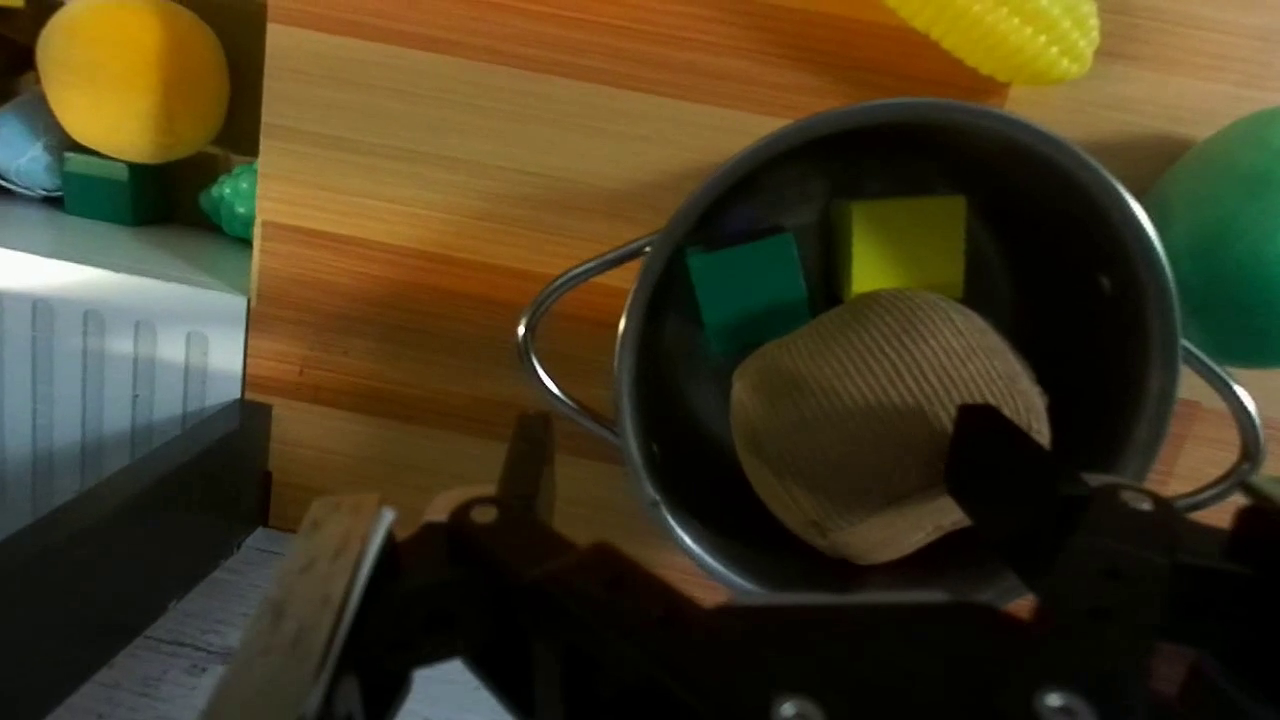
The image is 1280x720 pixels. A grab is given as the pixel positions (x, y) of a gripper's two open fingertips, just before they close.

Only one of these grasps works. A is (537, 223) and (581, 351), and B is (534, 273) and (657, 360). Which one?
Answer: A

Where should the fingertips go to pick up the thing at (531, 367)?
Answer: [[509, 271], [594, 318]]

